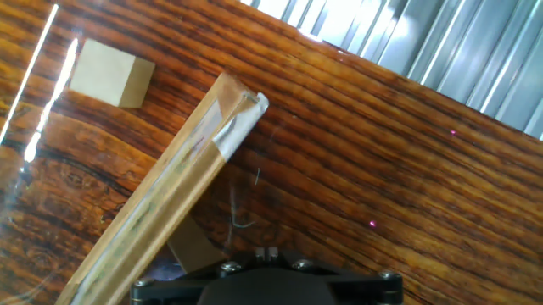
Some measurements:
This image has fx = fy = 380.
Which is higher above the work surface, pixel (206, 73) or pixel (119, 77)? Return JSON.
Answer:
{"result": "pixel (119, 77)"}
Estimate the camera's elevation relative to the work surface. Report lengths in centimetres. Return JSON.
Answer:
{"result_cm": 47.2}
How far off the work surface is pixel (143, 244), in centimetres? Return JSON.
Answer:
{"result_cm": 24.9}
